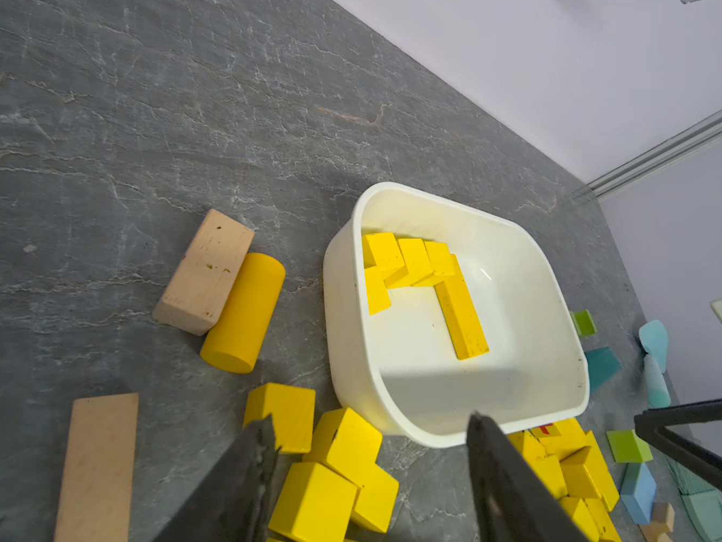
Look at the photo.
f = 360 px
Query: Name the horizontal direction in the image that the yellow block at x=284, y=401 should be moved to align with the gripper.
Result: right
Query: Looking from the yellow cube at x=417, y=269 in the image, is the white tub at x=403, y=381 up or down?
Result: down
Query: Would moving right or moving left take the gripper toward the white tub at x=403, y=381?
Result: right
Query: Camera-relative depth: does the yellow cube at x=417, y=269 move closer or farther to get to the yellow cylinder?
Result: closer
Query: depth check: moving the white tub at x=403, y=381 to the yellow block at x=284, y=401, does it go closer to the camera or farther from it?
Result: closer
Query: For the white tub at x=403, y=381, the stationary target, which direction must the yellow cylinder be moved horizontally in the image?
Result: right
